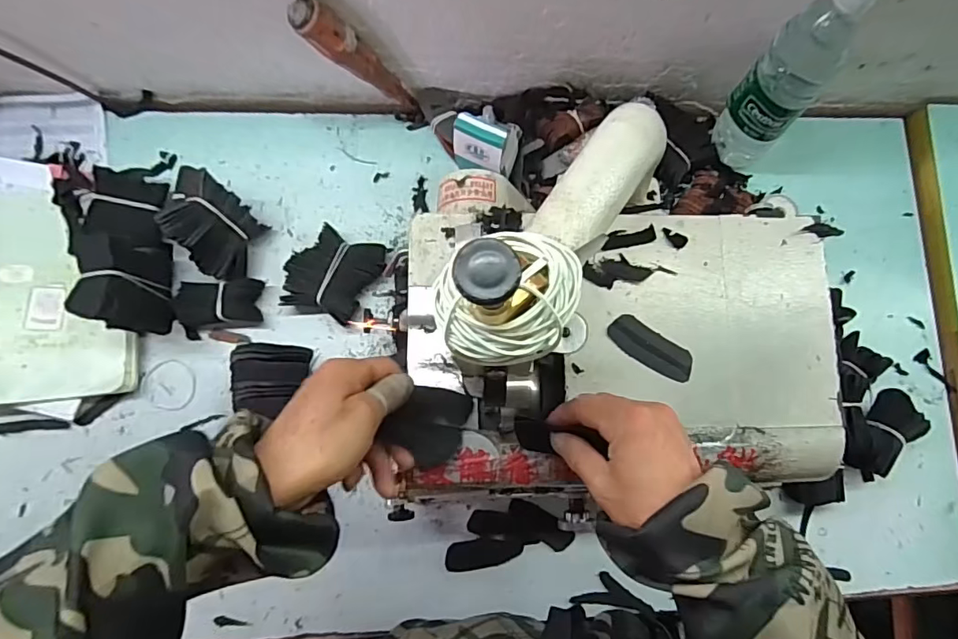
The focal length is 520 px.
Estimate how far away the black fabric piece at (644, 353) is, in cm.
40.7
